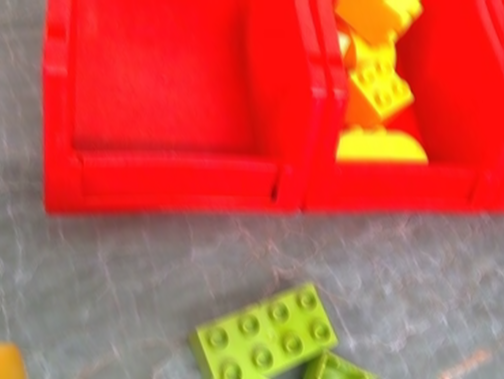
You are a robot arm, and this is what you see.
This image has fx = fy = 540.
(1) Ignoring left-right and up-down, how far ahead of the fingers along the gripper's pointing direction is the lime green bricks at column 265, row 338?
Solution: 0.120 meters.
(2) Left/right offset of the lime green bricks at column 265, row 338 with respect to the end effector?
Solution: Left: 0.009 meters.
